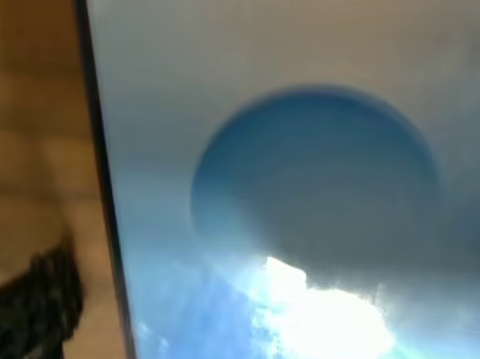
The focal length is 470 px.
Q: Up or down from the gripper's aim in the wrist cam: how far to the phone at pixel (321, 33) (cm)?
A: up by 5.3
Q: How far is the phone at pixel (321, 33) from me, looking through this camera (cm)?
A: 7.3
